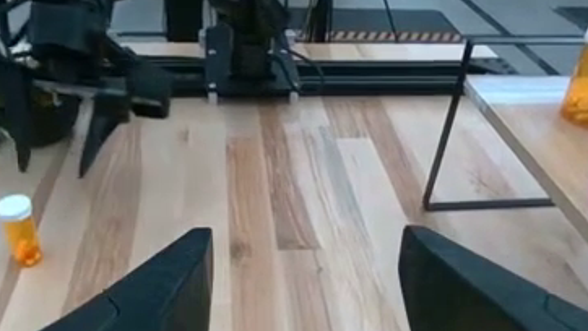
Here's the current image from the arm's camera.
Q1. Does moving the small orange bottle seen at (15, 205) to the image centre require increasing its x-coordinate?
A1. yes

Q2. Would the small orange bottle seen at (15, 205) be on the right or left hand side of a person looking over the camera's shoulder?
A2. left

